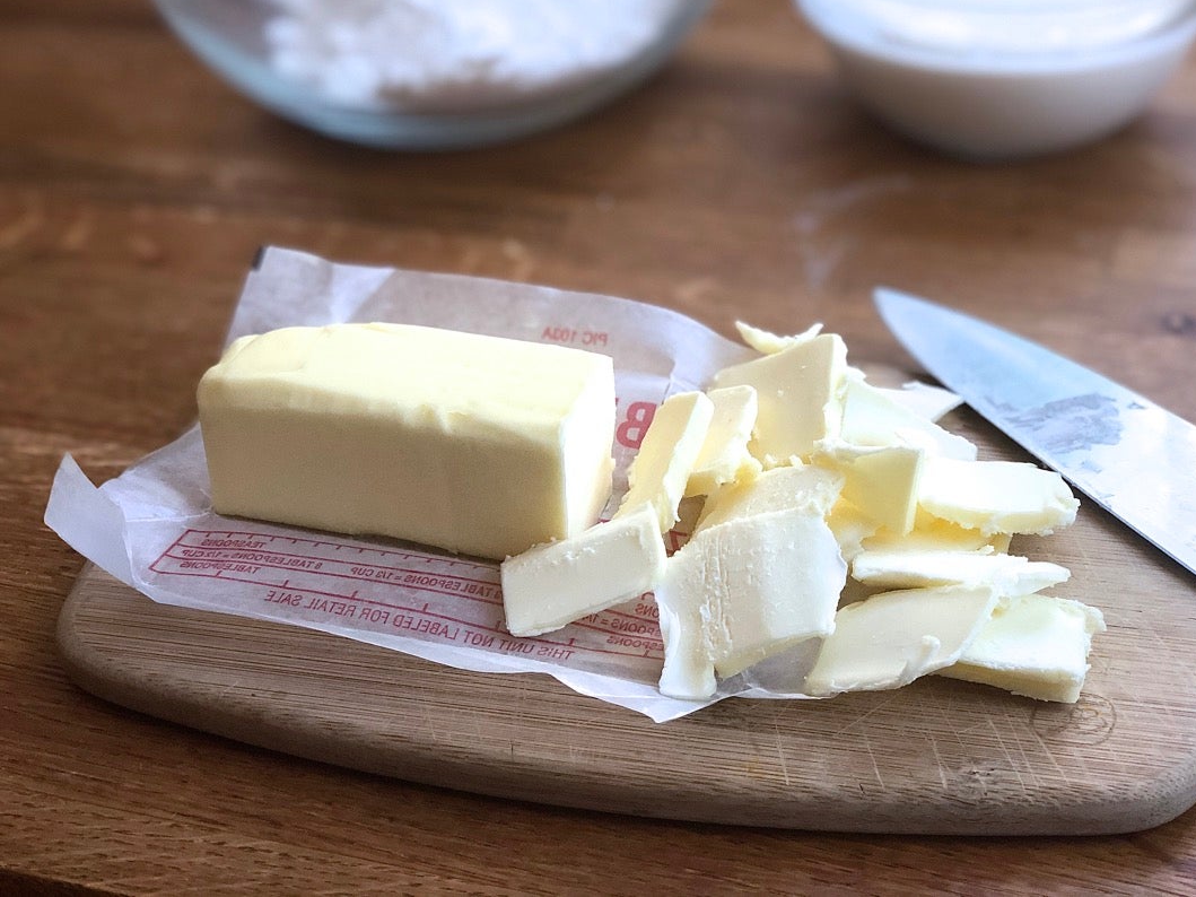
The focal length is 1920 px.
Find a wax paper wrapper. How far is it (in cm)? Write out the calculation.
Position in the image: (399, 573)
Edge pixels: (46, 513), (680, 524)
Size in pixels = √((680 - 46)² + (524 - 513)²) = 634 px
True size ≈ 13.5 cm
Depth = focal length · true size / size in pixels = 1920 · 13.5 / 634 = 40.9 cm
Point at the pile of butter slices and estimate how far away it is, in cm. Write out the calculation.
Position in the image: (820, 539)
Edge pixels: (507, 559), (1100, 617)
Size in pixels = √((1100 - 507)² + (617 - 559)²) = 596 px
True size ≈ 12.1 cm
Depth = focal length · true size / size in pixels = 1920 · 12.1 / 596 = 39.0 cm
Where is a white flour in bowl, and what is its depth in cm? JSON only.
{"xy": [455, 5], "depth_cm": 53.9}
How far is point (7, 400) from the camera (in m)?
0.480
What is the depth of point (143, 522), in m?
0.416
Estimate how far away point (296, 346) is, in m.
0.415
